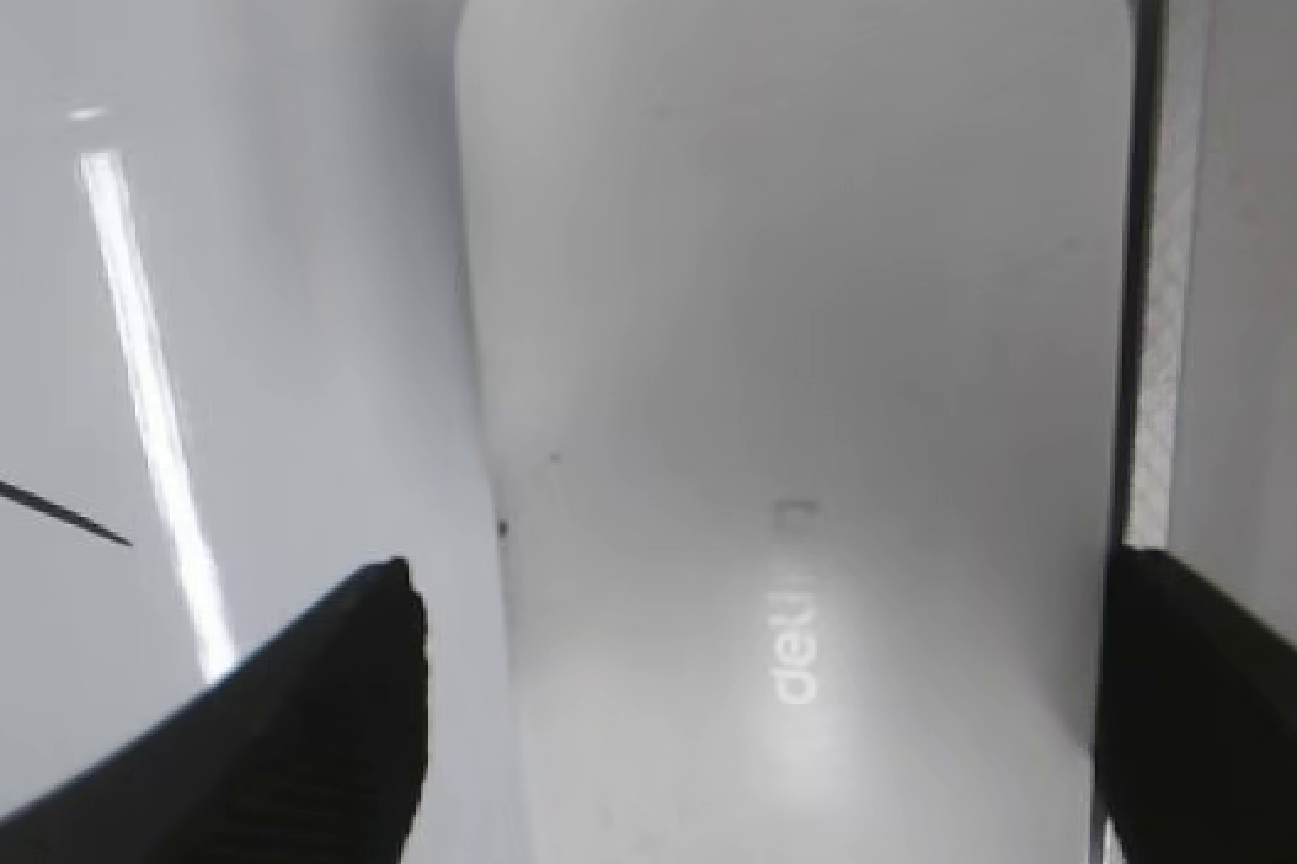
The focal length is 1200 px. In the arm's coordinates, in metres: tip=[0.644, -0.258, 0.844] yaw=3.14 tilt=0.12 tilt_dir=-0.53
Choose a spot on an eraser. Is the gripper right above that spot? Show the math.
Eraser: at (801, 456)
Spot straight below the gripper: (779, 497)
Offset right in the picture ≈ 0.005 m
Offset up in the picture ≈ 0.020 m
Picture right, in the arm's axes = (cos(yaw), sin(yaw)) = (cos(3.14), sin(3.14)) = (-1.000, 0.002)
Picture up, in the arm's axes = (-sin(yaw), cos(yaw)) = (-0.002, -1.000)
Move = offset right × picture right + offset up × picture up = 0.005 × (-1.000, 0.002) + 0.020 × (-0.002, -1.000) = (-0.005, -0.020) m
Target = tip + move = (0.644, -0.258) + (-0.005, -0.020) = (0.639, -0.278) m
Length of the move = √((-0.005)² + (-0.020)²) = 0.021 m
Lined up (within 0.02 m)? 0.021 ≥ 0.02, so no
